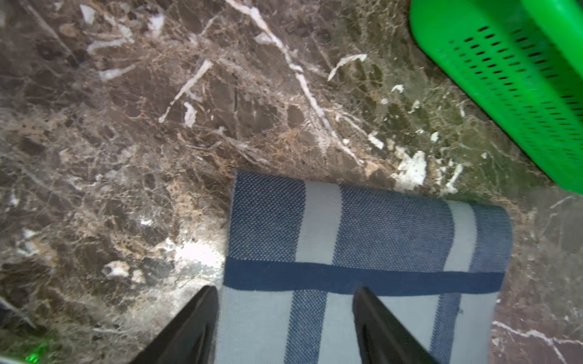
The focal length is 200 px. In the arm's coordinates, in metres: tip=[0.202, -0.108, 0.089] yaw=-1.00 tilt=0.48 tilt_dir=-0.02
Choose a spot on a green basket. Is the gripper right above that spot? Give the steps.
Green basket: at (507, 47)
Where the gripper would land: (264, 247)
Offset right in the picture ~ 0.157 m
Offset up in the picture ~ 0.130 m
Picture right, in the arm's axes = (cos(yaw), sin(yaw)) = (cos(-1.00), sin(-1.00)) = (0.540, -0.841)
Picture up, in the arm's axes = (-sin(yaw), cos(yaw)) = (0.841, 0.540)
Move = offset right * picture right + offset up * picture up = 0.157 * (0.540, -0.841) + 0.130 * (0.841, 0.540) = (0.194, -0.062) m
New position = tip + move = (0.202, -0.108) + (0.194, -0.062) = (0.396, -0.170) m
Distance to move = sqrt(0.194**2 + (-0.062)**2) = 0.204 m
Lined up (within 0.02 m)? 0.204 >= 0.02, so no
